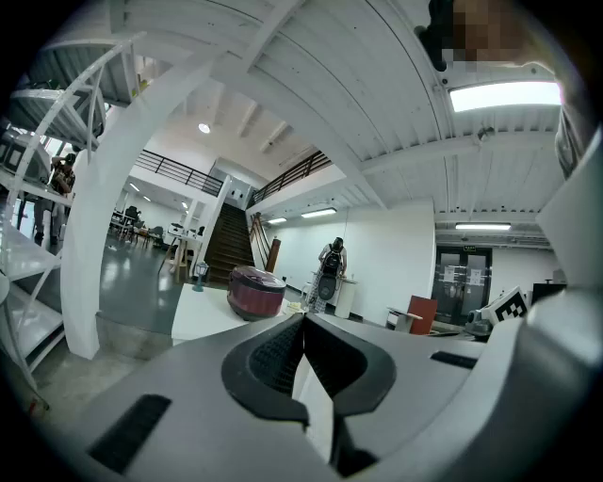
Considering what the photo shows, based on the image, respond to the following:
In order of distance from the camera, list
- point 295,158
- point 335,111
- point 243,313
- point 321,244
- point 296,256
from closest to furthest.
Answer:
point 243,313, point 335,111, point 321,244, point 296,256, point 295,158

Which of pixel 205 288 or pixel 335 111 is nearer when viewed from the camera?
pixel 205 288

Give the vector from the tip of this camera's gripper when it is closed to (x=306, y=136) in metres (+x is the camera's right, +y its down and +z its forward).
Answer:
(0.058, -1.394, 1.433)

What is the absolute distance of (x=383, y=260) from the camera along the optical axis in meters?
2.59

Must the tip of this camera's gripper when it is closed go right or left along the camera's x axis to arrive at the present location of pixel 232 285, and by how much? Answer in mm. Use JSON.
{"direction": "left", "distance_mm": 338}

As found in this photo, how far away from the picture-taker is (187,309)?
52.1cm

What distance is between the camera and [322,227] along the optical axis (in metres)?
4.10

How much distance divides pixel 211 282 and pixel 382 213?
151.65 inches

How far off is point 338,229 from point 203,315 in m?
3.50

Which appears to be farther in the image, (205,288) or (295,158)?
(295,158)

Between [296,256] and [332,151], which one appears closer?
[332,151]

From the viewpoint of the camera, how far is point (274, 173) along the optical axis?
7.46 meters

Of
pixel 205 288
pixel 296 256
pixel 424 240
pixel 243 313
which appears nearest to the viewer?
pixel 243 313

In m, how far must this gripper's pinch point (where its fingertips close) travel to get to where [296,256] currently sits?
4.57

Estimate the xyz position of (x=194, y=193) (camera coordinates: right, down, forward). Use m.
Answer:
(-4.628, -2.144, 5.164)

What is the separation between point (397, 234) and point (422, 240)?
19.72 inches

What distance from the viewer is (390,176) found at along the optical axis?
6.797 feet

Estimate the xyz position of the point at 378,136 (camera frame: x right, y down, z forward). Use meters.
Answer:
(0.979, -1.364, 1.438)

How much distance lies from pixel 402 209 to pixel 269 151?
707.8 cm

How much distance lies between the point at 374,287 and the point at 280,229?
14.283 feet

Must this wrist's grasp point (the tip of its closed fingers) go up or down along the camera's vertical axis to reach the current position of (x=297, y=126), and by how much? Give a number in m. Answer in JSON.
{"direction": "up", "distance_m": 1.451}

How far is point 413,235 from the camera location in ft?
7.41

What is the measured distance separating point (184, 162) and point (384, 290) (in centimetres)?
862.1

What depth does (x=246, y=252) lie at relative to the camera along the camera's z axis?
4091 millimetres

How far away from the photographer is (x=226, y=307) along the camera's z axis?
70.0cm

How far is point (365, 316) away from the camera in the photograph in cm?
253.9

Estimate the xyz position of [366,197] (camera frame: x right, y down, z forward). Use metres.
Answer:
(1.450, -1.010, 2.916)
